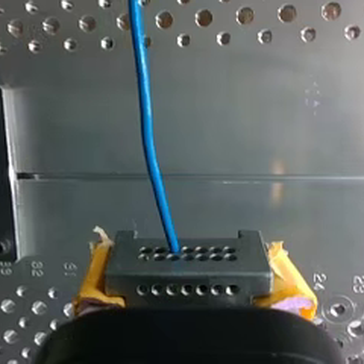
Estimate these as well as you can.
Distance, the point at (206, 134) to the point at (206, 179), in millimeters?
24 millimeters
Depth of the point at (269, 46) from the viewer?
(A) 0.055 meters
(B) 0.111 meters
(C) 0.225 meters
(C)
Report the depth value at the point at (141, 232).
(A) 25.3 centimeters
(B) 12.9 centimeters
(A)
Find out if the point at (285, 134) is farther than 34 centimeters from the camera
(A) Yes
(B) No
(B)
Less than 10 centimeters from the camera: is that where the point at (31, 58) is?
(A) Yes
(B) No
(B)
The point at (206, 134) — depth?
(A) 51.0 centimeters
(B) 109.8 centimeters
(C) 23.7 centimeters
(C)
